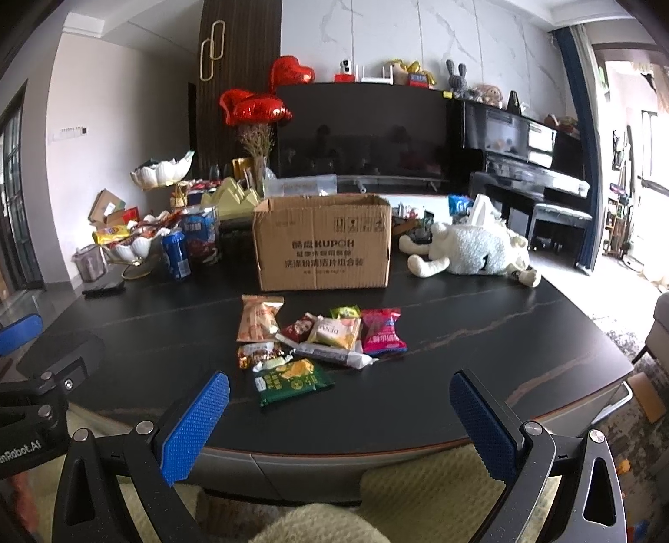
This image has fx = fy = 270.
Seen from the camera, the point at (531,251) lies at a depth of 1.82 m.
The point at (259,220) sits 0.42 m from the camera.
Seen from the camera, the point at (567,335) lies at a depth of 0.33 m.
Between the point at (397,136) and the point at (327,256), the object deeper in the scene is the point at (397,136).
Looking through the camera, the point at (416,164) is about 1.77 m away.
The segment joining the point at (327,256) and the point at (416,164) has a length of 1.64 m.
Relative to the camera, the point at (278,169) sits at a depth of 1.76 m.
